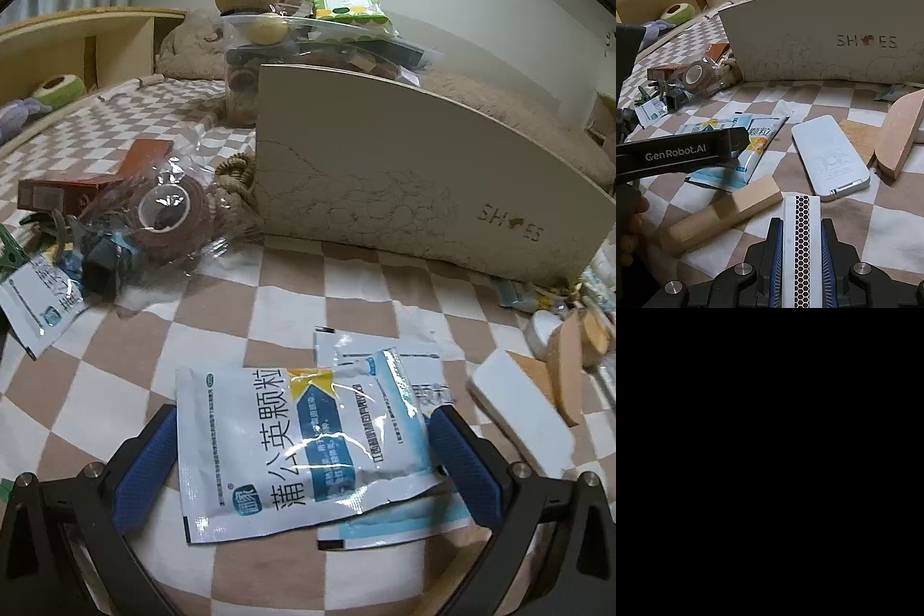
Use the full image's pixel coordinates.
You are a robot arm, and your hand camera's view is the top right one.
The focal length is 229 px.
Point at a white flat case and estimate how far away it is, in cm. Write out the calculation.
Location: (829, 156)
Edges: (804, 167), (853, 147)
Size in pixels = sqrt((853 - 804)^2 + (167 - 147)^2) = 53 px
Real size ≈ 3.9 cm
Distance = focal length * real size / size in pixels = 229 * 3.9 / 53 = 16.9 cm
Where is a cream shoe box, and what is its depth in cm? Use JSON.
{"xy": [851, 34], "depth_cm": 20.6}
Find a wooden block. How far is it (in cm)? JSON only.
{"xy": [725, 216], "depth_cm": 14.4}
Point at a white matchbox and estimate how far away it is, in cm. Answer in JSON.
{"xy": [801, 256], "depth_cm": 10.0}
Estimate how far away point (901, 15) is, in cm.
16.9
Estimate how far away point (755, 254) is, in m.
0.09
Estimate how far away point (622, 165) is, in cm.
9.0
